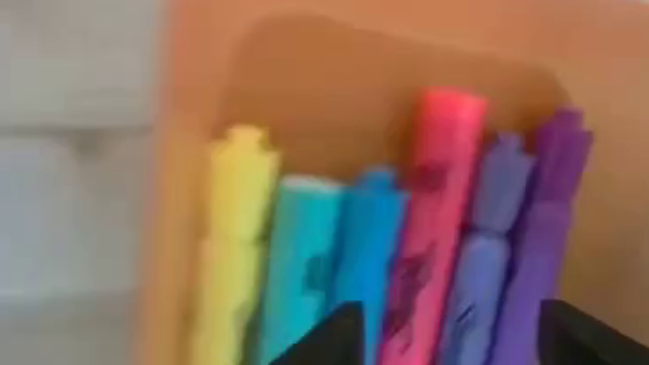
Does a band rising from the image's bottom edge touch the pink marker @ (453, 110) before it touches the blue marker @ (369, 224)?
no
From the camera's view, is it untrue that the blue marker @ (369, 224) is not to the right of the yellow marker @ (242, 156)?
yes
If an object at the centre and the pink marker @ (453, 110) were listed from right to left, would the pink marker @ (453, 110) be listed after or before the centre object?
before
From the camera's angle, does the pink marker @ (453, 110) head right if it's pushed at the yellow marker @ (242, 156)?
no
